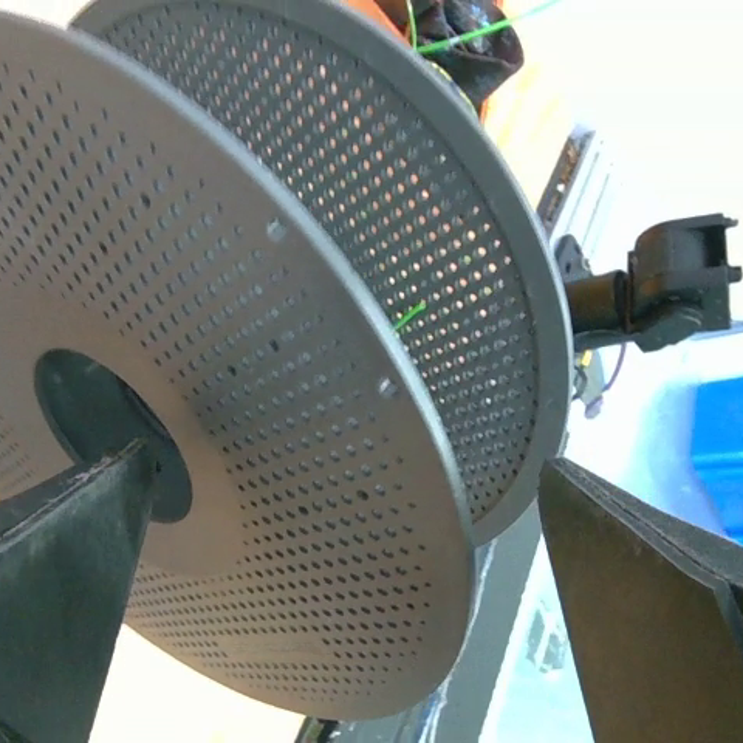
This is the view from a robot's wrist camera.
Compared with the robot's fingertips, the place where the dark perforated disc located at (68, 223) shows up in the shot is higher.
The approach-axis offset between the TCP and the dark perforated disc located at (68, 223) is 0.7 in.
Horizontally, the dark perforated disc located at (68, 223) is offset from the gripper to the left.
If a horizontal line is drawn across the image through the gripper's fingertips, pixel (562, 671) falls below it.
